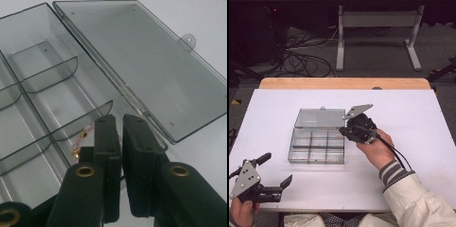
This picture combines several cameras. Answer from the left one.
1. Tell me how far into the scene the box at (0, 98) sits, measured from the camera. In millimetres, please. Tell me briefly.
Measured from the camera, the box at (0, 98) is 199 millimetres away.
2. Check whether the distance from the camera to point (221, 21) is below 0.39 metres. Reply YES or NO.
YES
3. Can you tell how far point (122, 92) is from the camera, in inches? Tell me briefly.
The distance between the lens and point (122, 92) is 7 inches.
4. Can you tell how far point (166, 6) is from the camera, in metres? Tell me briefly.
The camera is separated from point (166, 6) by 0.32 metres.
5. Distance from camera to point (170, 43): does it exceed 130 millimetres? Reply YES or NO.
YES
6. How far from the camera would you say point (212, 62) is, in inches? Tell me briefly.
In camera coordinates, point (212, 62) has a depth of 11 inches.
